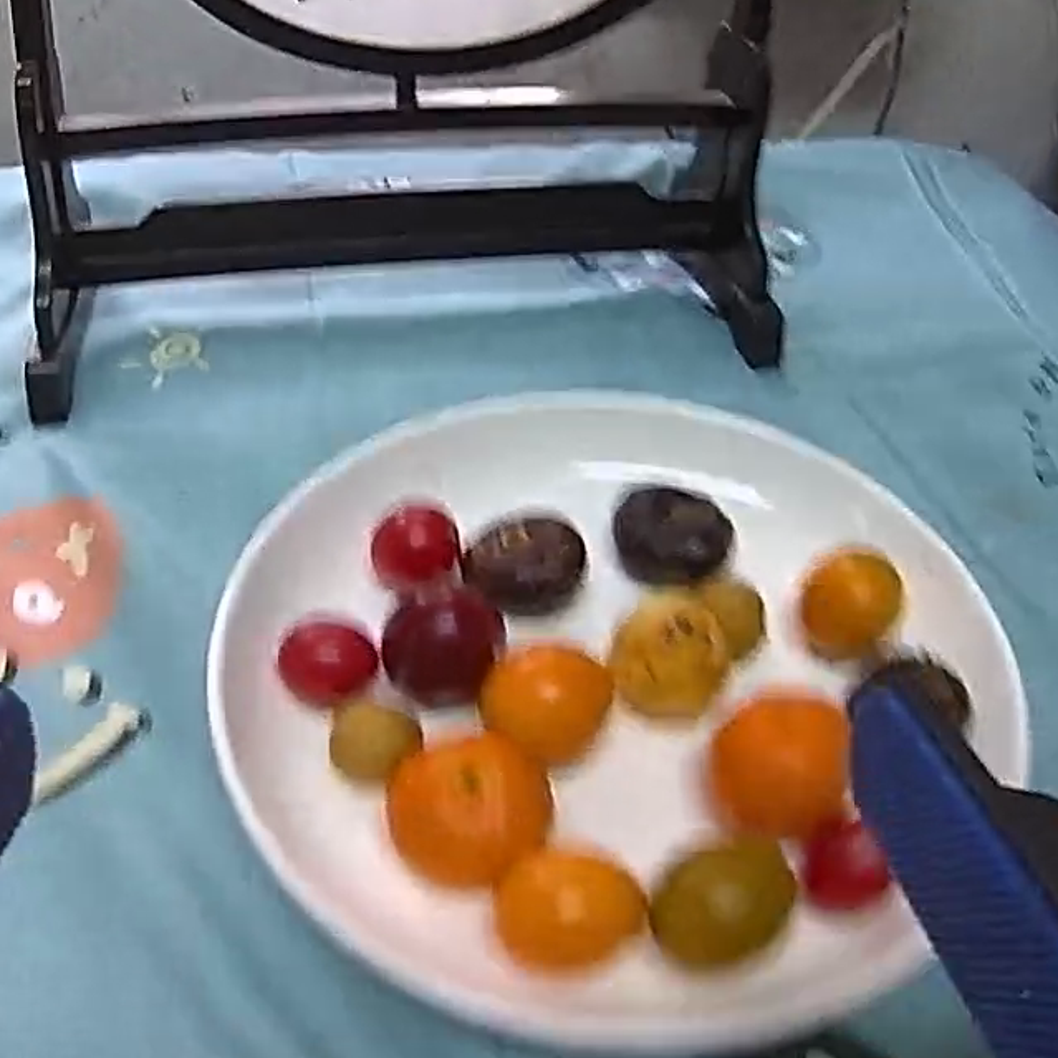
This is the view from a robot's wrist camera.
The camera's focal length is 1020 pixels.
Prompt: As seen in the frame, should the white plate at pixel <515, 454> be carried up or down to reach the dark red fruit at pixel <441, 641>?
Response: down

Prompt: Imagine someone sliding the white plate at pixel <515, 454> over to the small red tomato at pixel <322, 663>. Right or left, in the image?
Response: left

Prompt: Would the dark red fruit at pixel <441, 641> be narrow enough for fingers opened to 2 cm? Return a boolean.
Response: False

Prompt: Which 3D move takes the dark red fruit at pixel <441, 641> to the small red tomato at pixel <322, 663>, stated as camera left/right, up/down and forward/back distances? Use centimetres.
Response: left by 3.6 / down by 0.8 / forward by 0.2

